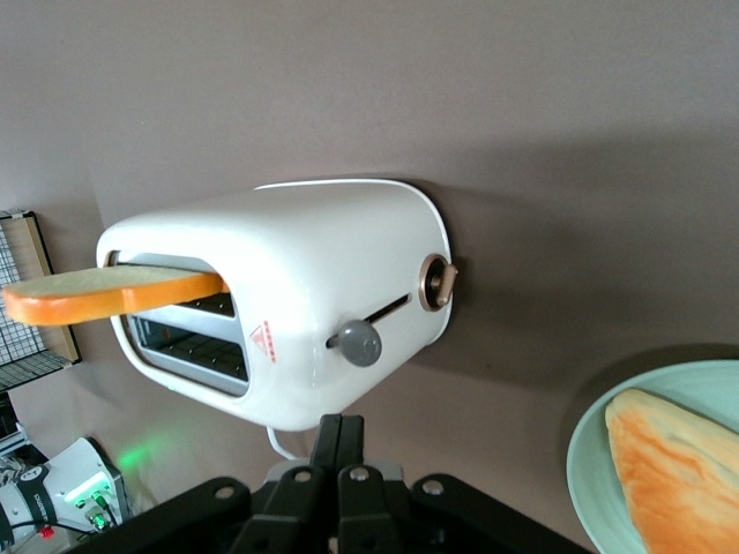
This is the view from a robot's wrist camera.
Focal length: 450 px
So how far away from us is the surface at (151, 462) in this picture? Roughly is fine.
About 82 centimeters.

the surface at (542, 164) vs the surface at (22, 226), which is further away
The surface at (22, 226).

Compare the surface at (278, 296) with the surface at (587, 83): which one is closer to the camera?
The surface at (278, 296).

hey which is further back, the surface at (32, 180) or the surface at (125, 498)
The surface at (125, 498).

